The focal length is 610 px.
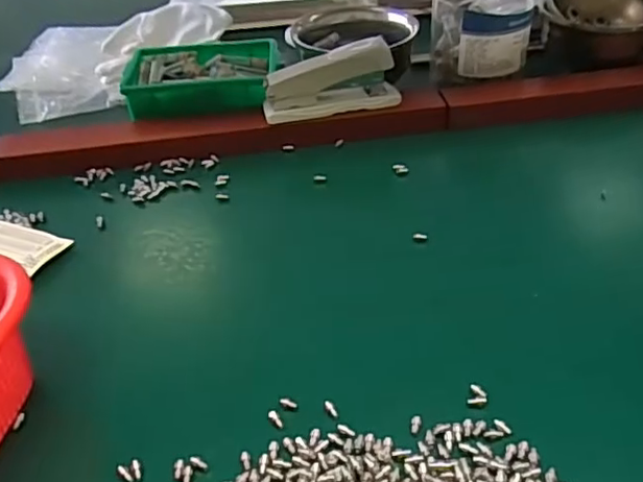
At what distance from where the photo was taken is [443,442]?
1.033 ft

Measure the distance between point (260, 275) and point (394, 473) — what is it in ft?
0.70

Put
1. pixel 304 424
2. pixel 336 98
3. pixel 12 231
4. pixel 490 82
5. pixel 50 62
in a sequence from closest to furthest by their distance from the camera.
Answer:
pixel 304 424
pixel 12 231
pixel 336 98
pixel 490 82
pixel 50 62

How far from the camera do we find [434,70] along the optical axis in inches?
25.44

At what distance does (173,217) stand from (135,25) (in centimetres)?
33.0

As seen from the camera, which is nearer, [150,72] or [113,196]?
[113,196]

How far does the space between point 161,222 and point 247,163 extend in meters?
0.10

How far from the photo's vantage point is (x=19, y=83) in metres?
0.69

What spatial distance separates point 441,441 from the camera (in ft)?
1.03

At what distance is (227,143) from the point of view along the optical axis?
0.57 metres

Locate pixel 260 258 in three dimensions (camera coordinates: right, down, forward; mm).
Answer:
(-49, 14, 490)

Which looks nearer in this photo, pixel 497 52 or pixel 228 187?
pixel 228 187

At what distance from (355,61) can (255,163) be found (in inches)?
5.01

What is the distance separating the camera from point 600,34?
615mm

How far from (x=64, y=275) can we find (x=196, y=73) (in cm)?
25.2

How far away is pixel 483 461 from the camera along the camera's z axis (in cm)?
30.3

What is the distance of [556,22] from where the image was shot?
63.2 centimetres

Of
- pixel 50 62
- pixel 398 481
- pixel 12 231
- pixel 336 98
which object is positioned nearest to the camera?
pixel 398 481

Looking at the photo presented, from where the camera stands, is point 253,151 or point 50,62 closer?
point 253,151

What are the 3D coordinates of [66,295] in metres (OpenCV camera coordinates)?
(-0.179, 0.038, 0.434)

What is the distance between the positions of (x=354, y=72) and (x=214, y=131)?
0.471ft

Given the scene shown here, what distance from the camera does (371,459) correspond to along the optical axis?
309 mm

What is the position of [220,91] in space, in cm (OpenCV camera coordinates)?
(-9.4, -14.0, 57.5)
